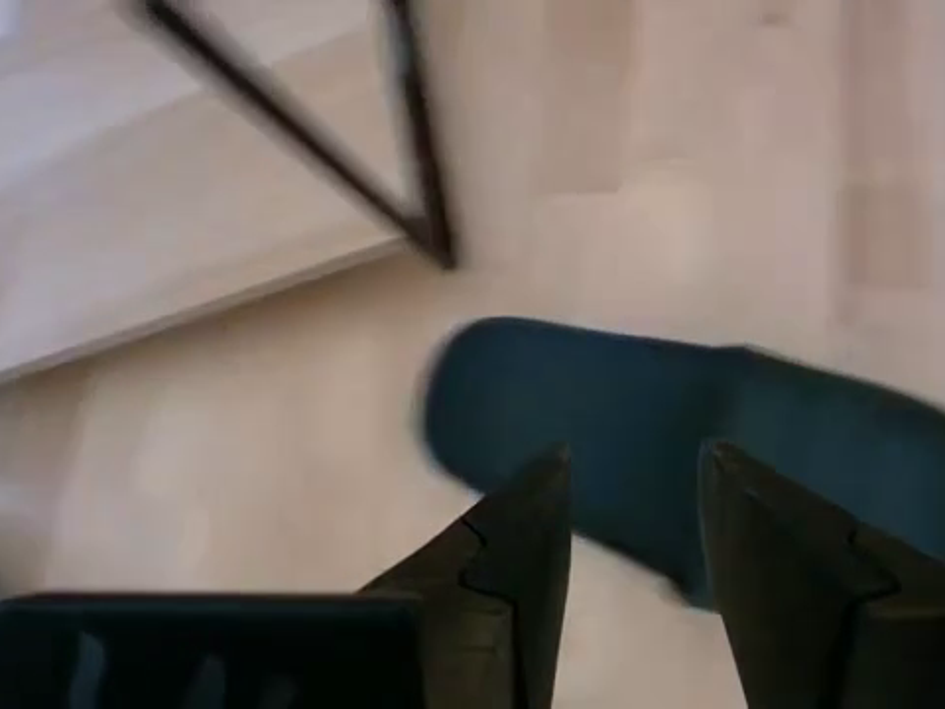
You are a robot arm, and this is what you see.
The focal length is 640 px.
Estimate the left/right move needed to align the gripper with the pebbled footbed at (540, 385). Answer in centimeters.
Left by 1.9 centimetres
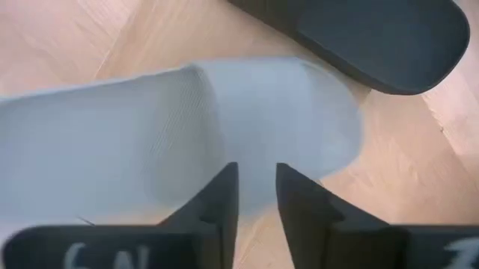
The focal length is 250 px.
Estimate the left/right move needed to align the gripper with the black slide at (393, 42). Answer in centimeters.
Right by 9.4 centimetres
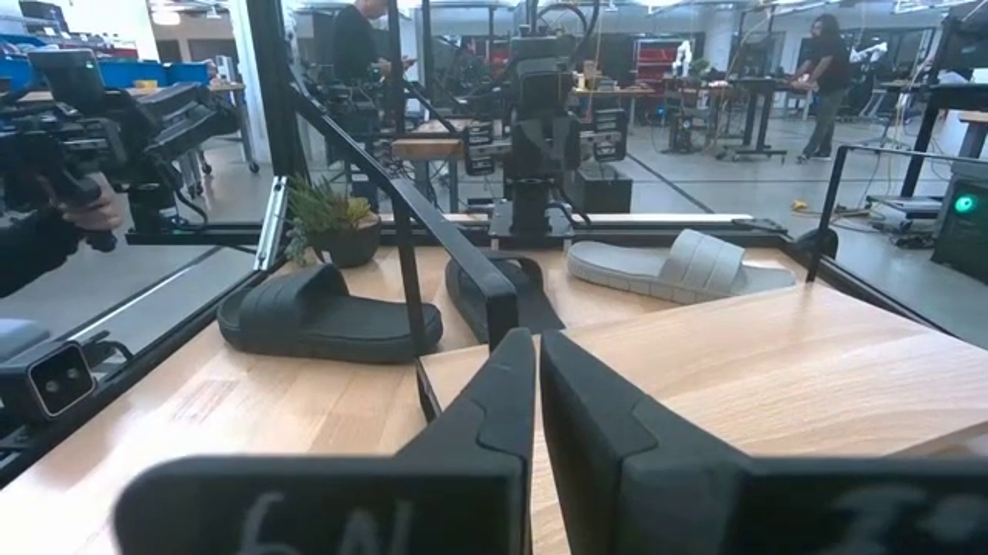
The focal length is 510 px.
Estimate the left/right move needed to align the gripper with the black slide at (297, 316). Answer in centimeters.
Left by 18.7 centimetres
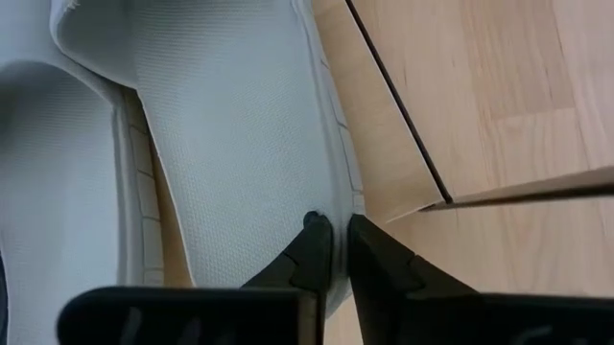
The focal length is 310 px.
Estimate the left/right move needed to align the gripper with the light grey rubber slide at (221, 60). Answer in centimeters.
Left by 5.4 centimetres
